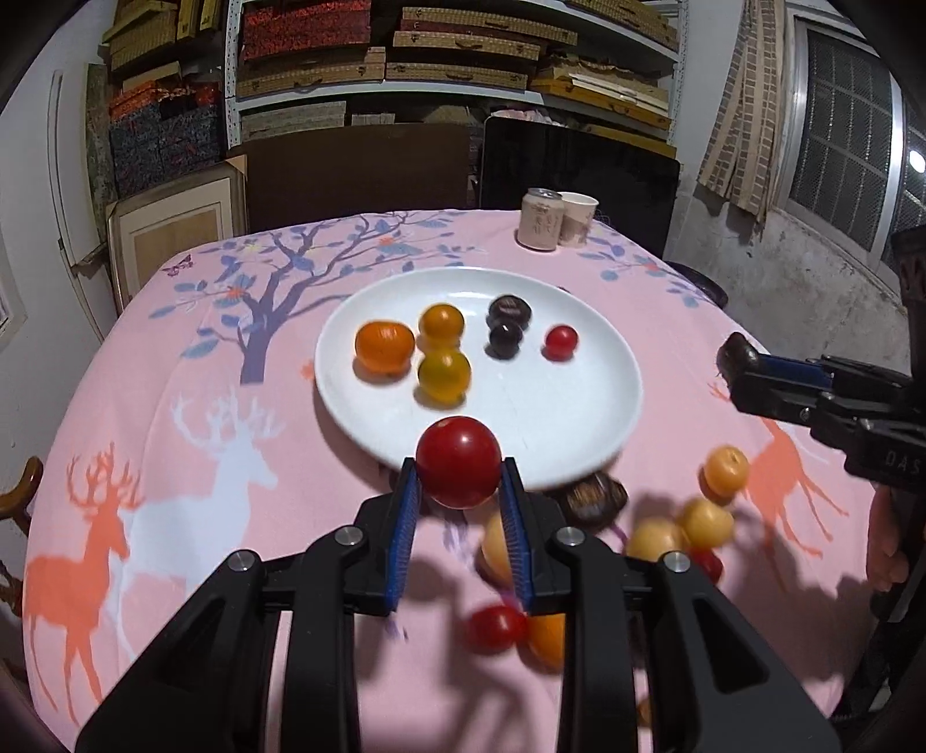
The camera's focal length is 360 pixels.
How does the red tomato seen at (459, 461) compare with the paper cup seen at (577, 219) in distance from the camera? Pick closer or farther.
A. closer B. farther
=> A.
Camera-relative depth: does the can seen at (540, 220) move closer or farther to get to the red tomato seen at (459, 461)?
A. closer B. farther
=> A.
which way does the red tomato seen at (459, 461) move in the image to get to the paper cup seen at (577, 219), up or down?
A. down B. up
=> B.
In the photo, compared with the can seen at (540, 220), is the red tomato seen at (459, 461) down or up?
A. down B. up
=> A.
